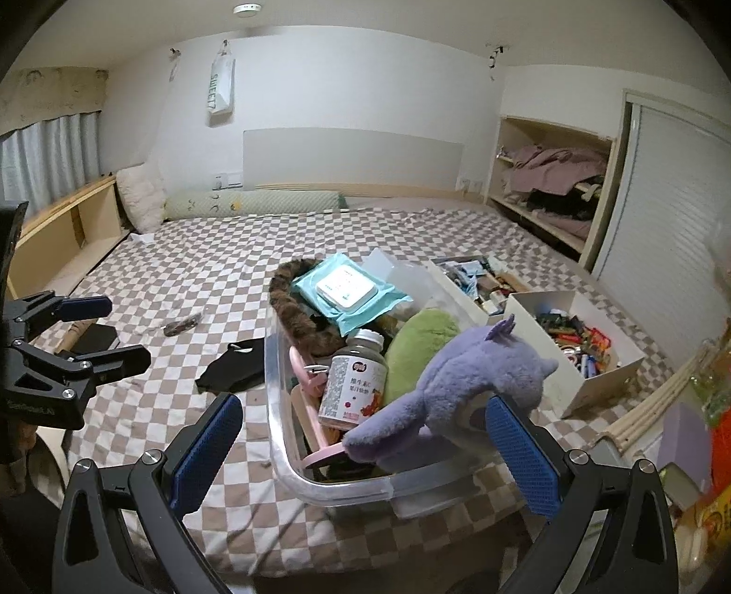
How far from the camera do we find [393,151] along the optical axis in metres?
1.375

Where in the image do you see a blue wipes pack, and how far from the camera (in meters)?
(347, 290), 0.382 meters

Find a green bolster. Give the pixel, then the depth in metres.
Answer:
(255,203), 1.245 metres

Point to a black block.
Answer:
[99, 339]

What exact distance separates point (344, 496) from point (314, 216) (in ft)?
3.964

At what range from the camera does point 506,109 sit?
4.100 ft

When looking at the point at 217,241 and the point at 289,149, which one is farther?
the point at 289,149

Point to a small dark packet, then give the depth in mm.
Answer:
(183, 325), 597 mm

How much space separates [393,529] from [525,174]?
1.553 metres

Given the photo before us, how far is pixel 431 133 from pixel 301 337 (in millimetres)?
1435

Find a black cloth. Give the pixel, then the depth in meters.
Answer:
(234, 365), 0.506 meters

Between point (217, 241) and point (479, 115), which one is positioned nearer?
point (217, 241)

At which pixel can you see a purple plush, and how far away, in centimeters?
(461, 397), 18.9 centimeters

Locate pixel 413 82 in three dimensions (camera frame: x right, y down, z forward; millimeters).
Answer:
(245, -1098, 1165)

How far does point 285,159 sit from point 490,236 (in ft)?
3.425

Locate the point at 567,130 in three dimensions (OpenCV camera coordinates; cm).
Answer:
(93.3, -79.2, 92.7)

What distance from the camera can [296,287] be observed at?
39.9cm

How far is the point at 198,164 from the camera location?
1172 mm

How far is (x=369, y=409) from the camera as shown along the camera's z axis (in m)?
0.290

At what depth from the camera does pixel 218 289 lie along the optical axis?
2.480ft

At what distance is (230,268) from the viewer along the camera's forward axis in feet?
2.787

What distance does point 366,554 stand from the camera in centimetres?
26.3

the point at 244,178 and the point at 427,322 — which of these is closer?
the point at 427,322
